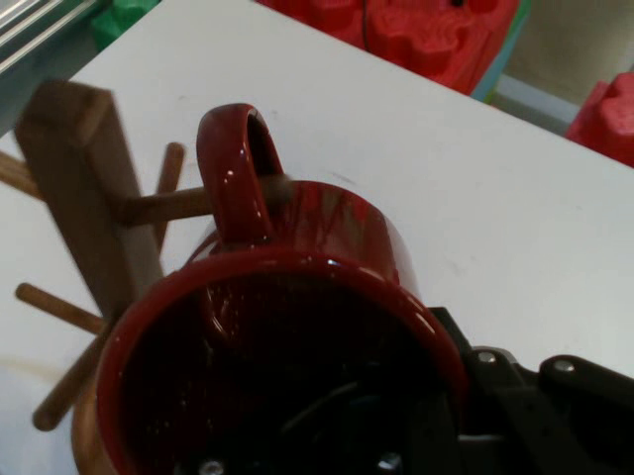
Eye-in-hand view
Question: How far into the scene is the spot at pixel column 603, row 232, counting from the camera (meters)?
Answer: Close to 0.562 m.

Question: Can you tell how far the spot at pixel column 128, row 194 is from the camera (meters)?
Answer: 0.196 m, roughly.

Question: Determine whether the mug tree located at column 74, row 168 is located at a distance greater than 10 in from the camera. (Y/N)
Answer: N

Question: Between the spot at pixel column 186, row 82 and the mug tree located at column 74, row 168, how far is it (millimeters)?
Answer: I get 487 mm.

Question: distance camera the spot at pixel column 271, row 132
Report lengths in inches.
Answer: Around 23.7 in.

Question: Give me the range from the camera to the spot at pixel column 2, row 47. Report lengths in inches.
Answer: 25.7 in, roughly.

